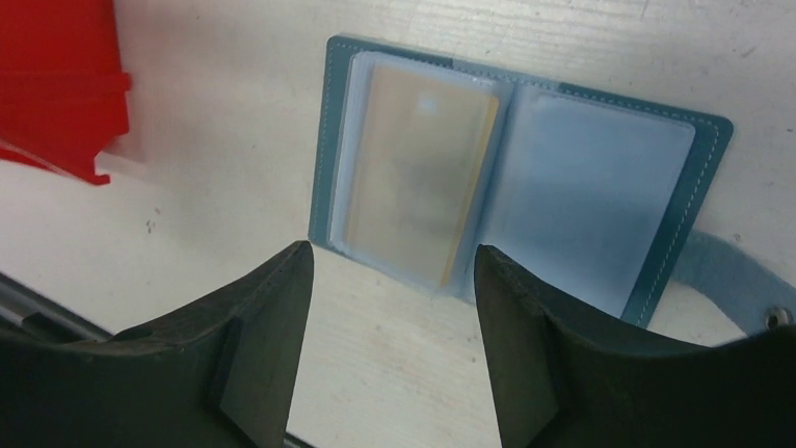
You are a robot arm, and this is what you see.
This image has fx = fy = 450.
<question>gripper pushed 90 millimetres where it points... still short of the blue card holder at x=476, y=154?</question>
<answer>no</answer>
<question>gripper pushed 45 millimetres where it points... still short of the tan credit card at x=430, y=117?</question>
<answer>yes</answer>
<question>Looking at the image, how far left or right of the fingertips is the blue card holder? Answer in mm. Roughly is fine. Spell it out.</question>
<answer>right thirty-three millimetres</answer>
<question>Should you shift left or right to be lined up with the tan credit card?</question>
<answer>right</answer>
